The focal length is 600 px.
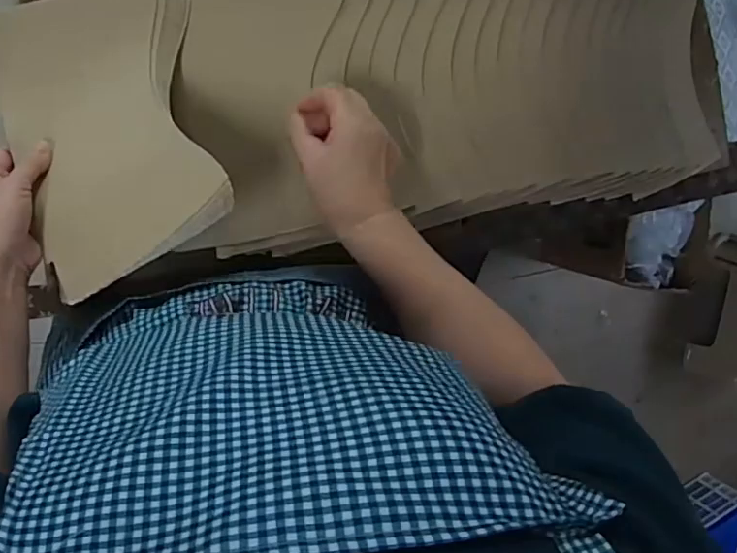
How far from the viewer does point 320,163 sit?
45.4cm

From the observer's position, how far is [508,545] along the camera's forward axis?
0.682ft

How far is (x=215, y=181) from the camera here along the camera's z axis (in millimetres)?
426

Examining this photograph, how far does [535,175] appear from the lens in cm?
59.2

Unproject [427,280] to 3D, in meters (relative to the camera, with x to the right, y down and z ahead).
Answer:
(0.044, 0.004, 0.442)

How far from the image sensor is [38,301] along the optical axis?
51.6 cm

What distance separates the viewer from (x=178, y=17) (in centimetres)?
48.0

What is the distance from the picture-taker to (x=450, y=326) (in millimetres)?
442

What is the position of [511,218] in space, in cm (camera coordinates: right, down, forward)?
(15.3, -5.7, 62.0)

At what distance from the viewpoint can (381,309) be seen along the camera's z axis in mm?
478

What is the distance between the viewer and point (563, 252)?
4.516 ft

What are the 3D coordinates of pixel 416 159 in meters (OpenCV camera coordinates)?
(0.047, -0.110, 0.563)
